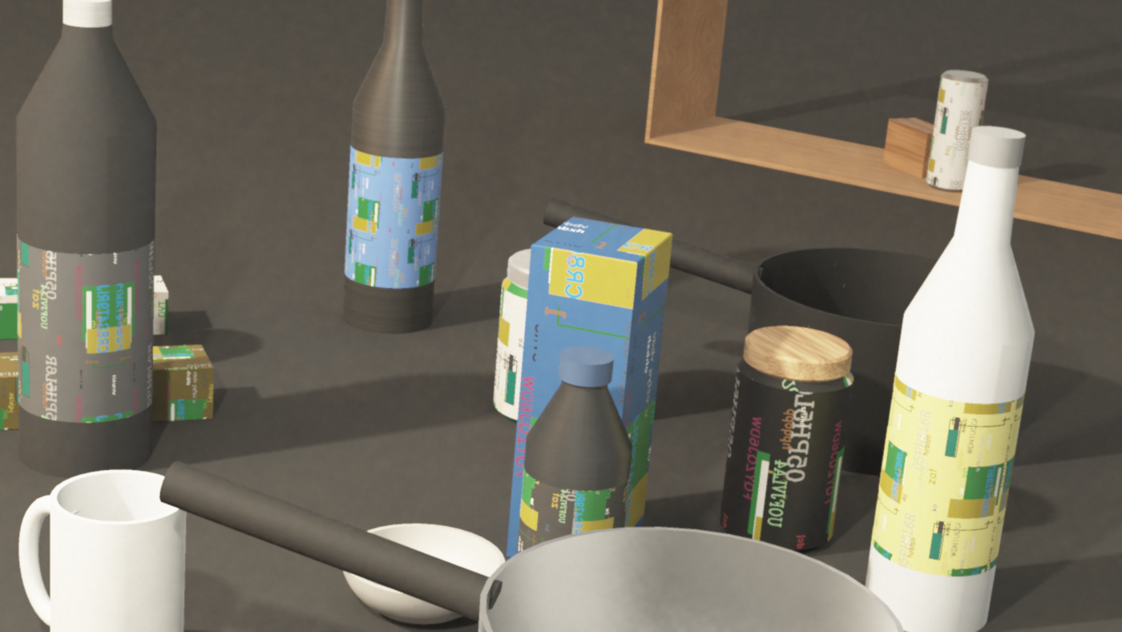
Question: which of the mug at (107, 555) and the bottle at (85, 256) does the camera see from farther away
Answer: bottle

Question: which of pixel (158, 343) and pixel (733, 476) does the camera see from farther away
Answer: pixel (158, 343)

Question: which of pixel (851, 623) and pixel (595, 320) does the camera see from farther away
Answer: pixel (595, 320)

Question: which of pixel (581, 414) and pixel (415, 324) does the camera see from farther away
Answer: pixel (415, 324)

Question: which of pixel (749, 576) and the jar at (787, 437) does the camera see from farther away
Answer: jar at (787, 437)

